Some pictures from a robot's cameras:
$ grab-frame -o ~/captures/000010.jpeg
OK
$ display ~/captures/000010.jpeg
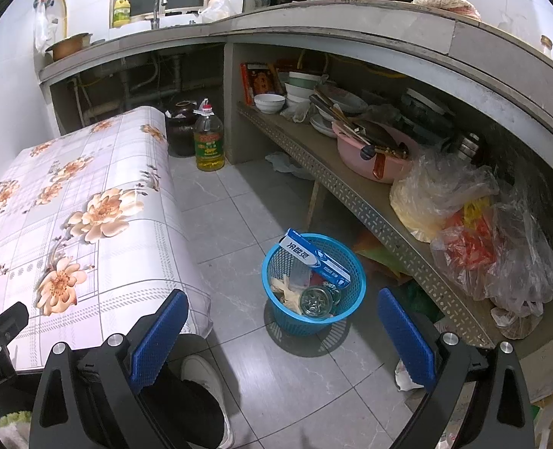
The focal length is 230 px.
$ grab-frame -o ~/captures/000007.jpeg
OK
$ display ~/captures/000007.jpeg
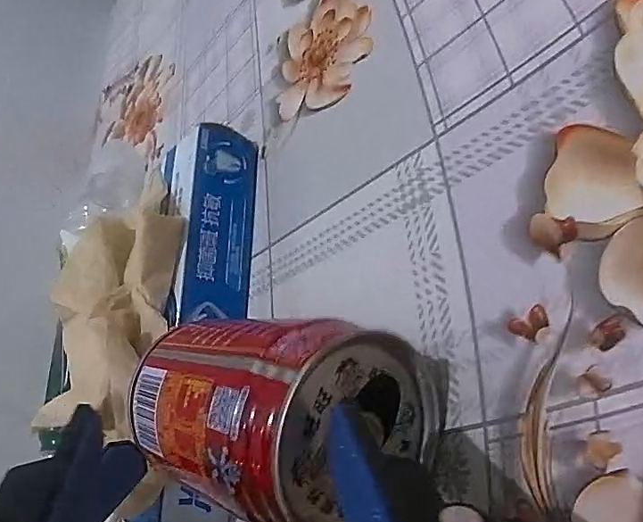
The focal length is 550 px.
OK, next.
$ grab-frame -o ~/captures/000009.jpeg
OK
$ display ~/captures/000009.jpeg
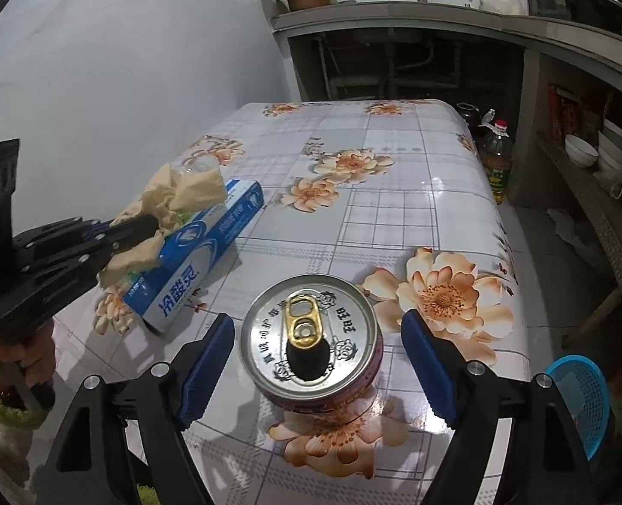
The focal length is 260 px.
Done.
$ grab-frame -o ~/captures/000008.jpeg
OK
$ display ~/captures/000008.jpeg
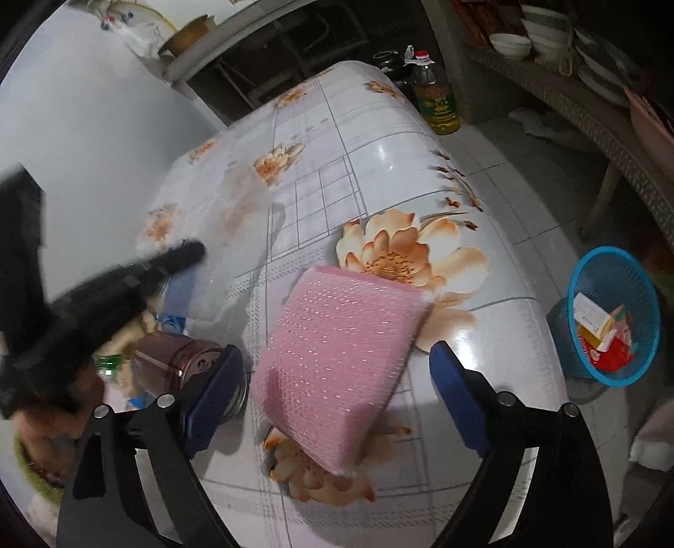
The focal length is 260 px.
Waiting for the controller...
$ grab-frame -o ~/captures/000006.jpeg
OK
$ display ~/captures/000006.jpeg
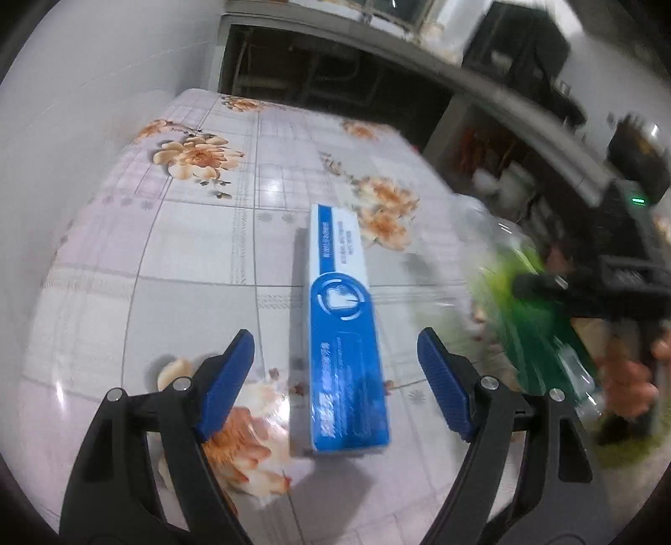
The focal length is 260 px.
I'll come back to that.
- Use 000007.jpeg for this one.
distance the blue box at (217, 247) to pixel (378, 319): 3.8 in
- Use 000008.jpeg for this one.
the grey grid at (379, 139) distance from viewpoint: 9.2 in
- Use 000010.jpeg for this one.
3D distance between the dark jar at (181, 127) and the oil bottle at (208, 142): 9.2 in
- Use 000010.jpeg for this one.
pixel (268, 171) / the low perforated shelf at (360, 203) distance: 30.0 in
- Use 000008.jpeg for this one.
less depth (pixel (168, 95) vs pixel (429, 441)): pixel (429, 441)
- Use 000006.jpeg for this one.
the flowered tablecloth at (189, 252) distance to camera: 7.4 in
